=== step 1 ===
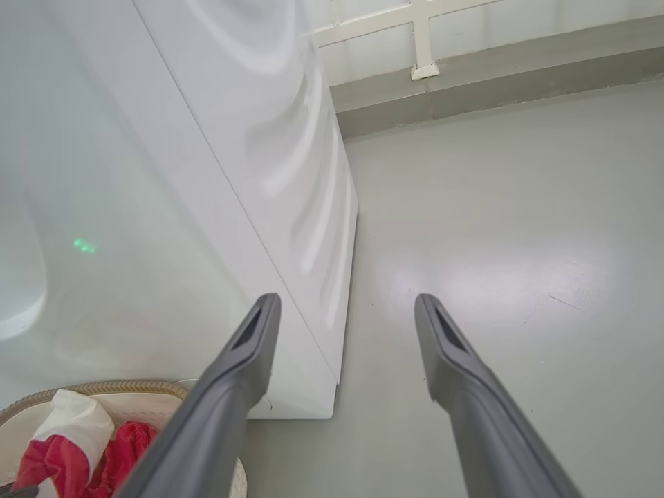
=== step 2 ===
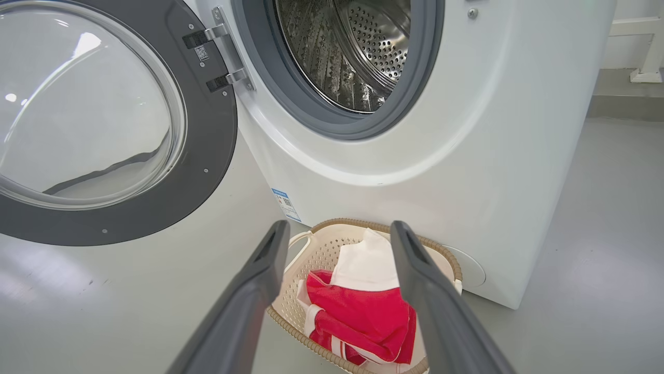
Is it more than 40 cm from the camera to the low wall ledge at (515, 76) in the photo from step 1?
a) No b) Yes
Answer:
b) Yes
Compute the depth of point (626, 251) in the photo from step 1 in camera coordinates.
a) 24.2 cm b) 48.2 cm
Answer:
b) 48.2 cm
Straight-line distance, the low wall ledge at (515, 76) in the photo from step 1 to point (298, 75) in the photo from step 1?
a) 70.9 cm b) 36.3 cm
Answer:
a) 70.9 cm
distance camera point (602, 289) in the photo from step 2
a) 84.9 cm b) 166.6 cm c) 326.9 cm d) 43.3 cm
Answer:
d) 43.3 cm
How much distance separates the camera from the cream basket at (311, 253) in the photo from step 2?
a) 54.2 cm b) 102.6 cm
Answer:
a) 54.2 cm
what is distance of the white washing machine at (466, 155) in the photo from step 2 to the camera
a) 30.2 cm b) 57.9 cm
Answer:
a) 30.2 cm
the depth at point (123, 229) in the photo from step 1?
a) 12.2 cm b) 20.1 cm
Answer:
b) 20.1 cm
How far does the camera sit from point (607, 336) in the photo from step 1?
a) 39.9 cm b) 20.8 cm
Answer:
a) 39.9 cm
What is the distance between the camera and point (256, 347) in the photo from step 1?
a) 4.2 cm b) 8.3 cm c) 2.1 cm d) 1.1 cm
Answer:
b) 8.3 cm
